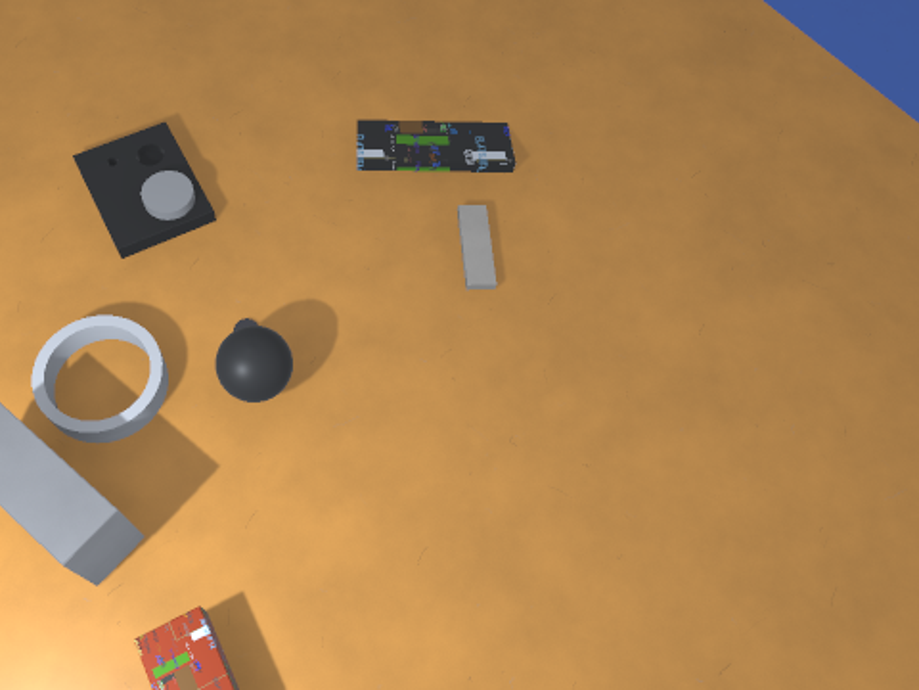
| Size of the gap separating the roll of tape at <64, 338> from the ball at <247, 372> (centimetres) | 3.9 cm |
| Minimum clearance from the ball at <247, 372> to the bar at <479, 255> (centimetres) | 15.7 cm |
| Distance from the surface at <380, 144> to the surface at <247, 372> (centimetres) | 26.1 cm |
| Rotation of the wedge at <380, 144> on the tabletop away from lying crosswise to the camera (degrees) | 3 degrees |
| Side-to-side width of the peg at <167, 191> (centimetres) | 4.2 cm |
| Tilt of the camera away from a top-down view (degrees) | 27 degrees |
